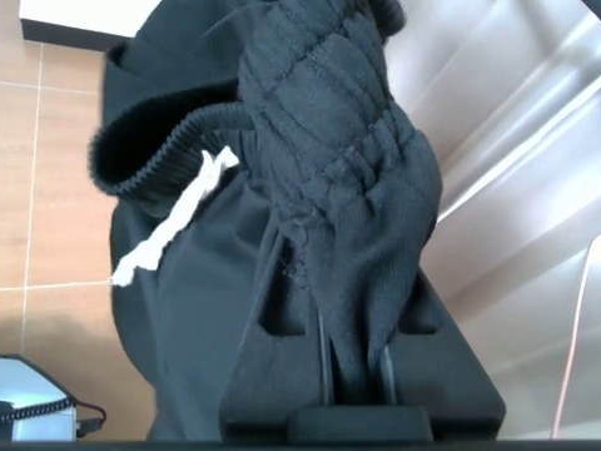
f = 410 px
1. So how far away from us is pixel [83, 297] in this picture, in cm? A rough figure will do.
119 cm.
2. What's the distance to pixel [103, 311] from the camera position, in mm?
1188 mm.
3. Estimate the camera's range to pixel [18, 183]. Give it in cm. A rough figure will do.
127 cm.
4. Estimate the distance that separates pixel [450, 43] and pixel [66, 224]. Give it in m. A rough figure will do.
1.19 m.
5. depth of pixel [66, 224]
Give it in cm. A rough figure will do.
127 cm.
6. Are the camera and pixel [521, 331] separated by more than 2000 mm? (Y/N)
N.
